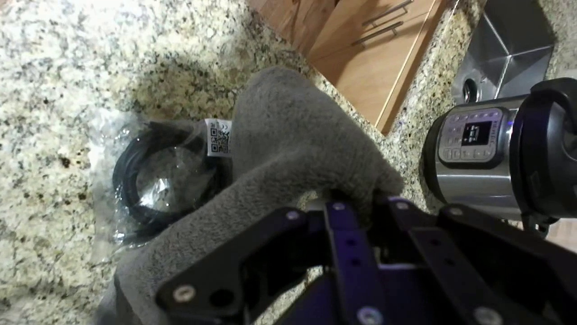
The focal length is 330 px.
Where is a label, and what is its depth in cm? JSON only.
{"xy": [220, 137], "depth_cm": 43.2}
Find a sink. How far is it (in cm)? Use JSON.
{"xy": [525, 72], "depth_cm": 114.3}
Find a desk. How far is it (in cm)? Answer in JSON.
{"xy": [49, 180], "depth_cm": 36.0}
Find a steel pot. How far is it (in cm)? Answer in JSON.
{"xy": [471, 188], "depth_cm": 61.1}
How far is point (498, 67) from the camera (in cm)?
117.6
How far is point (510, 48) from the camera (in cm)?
118.9
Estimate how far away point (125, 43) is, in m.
0.40
